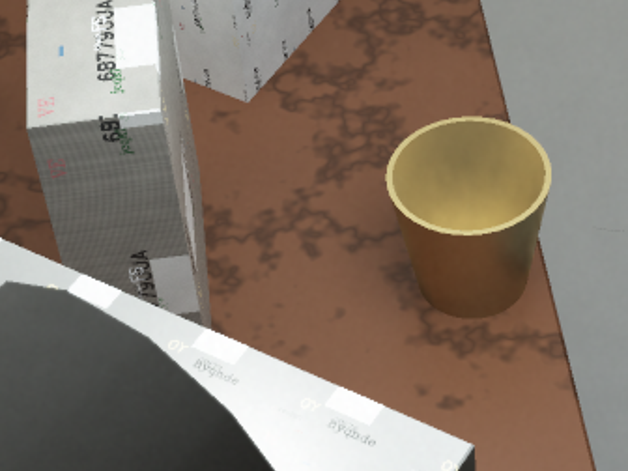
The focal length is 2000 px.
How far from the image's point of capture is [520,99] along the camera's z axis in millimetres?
2023

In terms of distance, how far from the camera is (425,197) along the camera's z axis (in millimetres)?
1034

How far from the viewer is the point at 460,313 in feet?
3.36

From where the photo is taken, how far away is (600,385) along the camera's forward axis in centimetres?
177.0

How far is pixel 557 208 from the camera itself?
6.294ft
